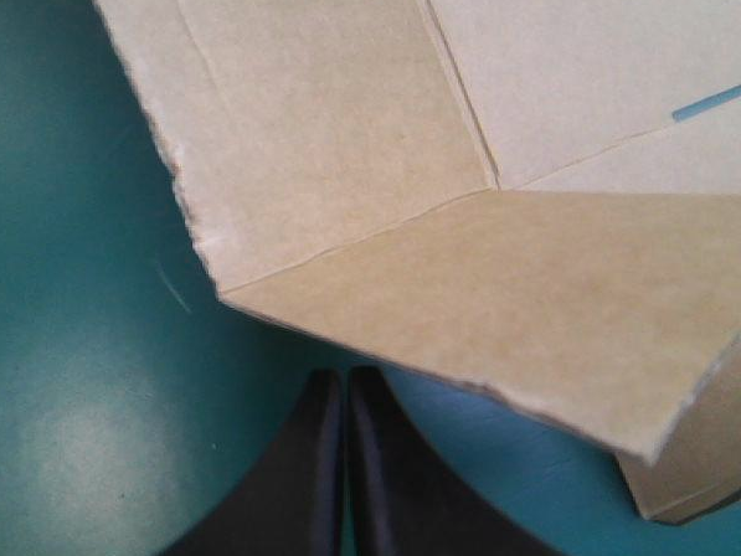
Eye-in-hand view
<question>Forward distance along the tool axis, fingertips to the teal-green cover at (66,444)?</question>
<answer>4.8 cm.</answer>
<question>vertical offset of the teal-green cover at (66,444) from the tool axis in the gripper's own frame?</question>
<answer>4.4 cm down.</answer>
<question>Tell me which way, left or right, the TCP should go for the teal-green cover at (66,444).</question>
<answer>Left.</answer>
